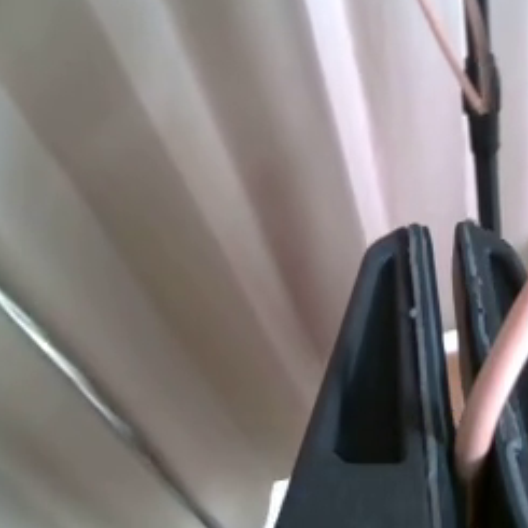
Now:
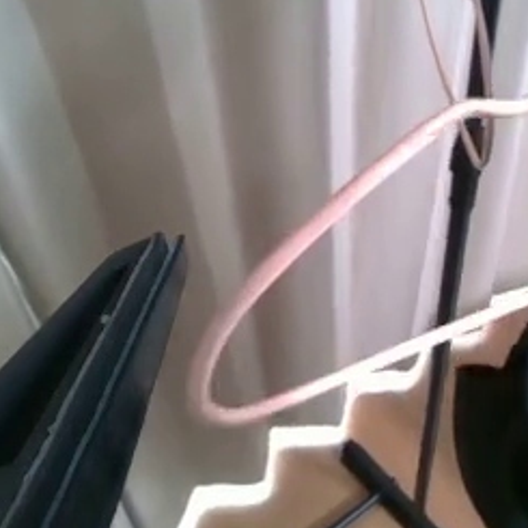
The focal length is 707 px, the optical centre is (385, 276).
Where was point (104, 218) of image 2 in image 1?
[105, 239]
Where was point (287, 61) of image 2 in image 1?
[263, 28]
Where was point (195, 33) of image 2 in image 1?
[152, 18]
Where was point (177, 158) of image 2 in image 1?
[168, 159]
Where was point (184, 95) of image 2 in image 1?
[158, 90]
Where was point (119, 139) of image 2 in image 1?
[99, 151]
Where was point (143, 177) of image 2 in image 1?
[136, 187]
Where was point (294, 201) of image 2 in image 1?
[305, 178]
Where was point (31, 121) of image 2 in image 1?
out of view
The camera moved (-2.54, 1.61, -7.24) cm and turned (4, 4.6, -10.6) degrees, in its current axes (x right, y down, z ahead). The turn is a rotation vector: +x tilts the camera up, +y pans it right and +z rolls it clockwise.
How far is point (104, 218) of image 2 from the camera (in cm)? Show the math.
Match in image 1: (105, 239)
Lens distortion: small
With the camera's turn undone = (105, 239) rotated by (-4, -4.6, 10.6) degrees = (46, 230)
Shift in x = 46 − 104 = -58 px
Pixels from centre = 46 − 385 = -339 px
Depth = (focal length × move right − pixels from centre × move ahead) / shift = (707 × (-2.54) − (-339) × (-7.24)) / (-58) = (-1795.78 − 2454.36) / (-58) = -4250.14 / (-58) = 73.3 cm
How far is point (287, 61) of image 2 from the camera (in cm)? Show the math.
Match in image 1: (263, 28)
Lens distortion: small
With the camera's turn undone = (263, 28) rotated by (-4, -4.6, 10.6) degrees = (251, 56)
Shift in x = 251 − 287 = -36 px
Pixels from centre = 251 − 385 = -134 px
Depth = (focal length × move right − pixels from centre × move ahead) / shift = (707 × (-2.54) − (-134) × (-7.24)) / (-36) = (-1795.78 − 970.16) / (-36) = -2765.94 / (-36) = 76.8 cm
